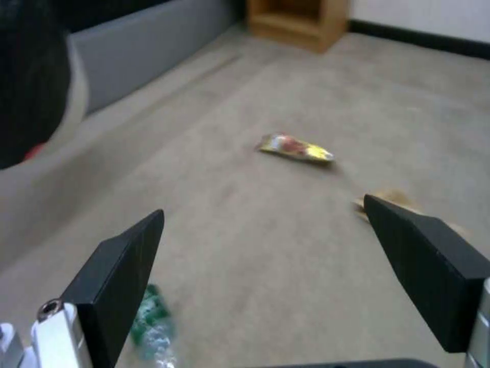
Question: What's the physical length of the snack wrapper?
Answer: 19.0 cm

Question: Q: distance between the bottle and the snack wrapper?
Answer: 44.5 cm

